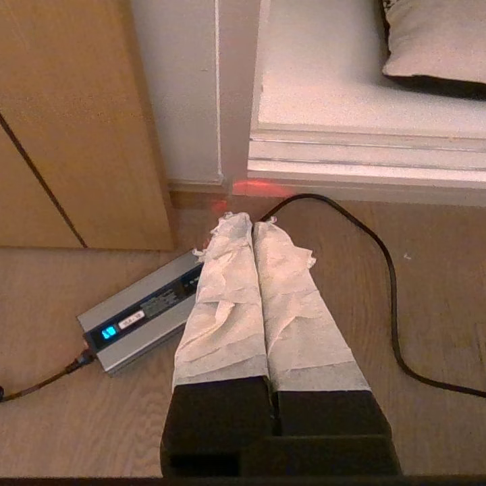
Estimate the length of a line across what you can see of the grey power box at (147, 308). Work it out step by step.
Physical size ≈ 10.4 cm
Edges: (133, 284), (165, 339)
Size in pixels = √((165 − 133)² + (339 − 284)²) = 64 px
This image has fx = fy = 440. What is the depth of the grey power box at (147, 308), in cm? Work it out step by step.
Distance = focal length × physical size / size in pixels = 440 × 10.4 / 64 = 71.5 cm
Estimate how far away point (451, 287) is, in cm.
75.6
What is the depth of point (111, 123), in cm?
49.0
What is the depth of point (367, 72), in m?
0.861
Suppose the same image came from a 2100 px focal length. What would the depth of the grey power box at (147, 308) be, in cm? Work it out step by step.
Distance = focal length × physical size / size in pixels = 2100 × 10.4 / 64 = 341.2 cm
